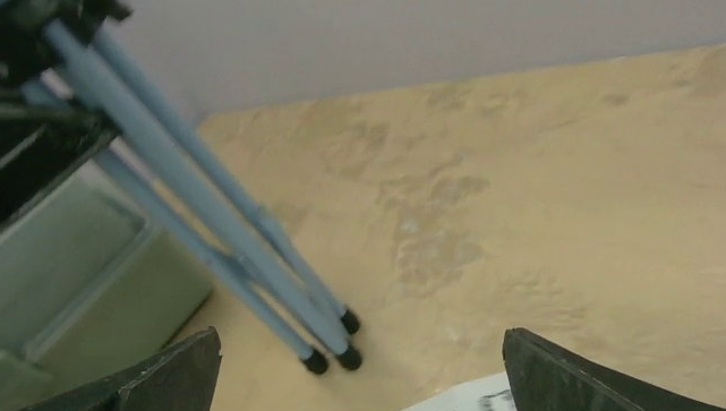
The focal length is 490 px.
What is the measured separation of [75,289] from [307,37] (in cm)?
43.8

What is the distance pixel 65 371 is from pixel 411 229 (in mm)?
356

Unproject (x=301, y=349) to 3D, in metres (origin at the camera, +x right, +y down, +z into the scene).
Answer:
(-0.048, 0.114, 0.386)

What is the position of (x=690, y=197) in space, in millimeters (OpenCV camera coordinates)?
(254, -6, 375)

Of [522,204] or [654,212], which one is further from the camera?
[522,204]

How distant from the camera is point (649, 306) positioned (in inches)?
13.11

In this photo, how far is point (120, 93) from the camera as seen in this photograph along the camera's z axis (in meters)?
0.24

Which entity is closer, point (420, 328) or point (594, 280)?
point (594, 280)

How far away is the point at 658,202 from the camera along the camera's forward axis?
38.5cm

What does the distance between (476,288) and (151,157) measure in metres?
0.27

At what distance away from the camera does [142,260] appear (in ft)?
1.56

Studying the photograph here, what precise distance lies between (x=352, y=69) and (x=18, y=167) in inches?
20.20

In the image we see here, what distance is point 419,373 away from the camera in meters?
0.38

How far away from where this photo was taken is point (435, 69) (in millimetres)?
639

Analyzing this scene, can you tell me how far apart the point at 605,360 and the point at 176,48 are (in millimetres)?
792

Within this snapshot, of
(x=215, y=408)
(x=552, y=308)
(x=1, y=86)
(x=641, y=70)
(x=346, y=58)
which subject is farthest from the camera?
(x=346, y=58)

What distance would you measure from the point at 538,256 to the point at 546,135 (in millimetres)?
149

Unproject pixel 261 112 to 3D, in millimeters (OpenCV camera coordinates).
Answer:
(-171, -156, 835)

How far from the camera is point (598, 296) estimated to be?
0.35m

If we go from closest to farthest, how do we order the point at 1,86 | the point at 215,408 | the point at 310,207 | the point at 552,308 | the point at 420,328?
the point at 1,86 → the point at 552,308 → the point at 420,328 → the point at 215,408 → the point at 310,207

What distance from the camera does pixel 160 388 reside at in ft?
0.34

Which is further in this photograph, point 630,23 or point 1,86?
point 630,23

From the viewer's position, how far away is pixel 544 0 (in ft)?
1.69
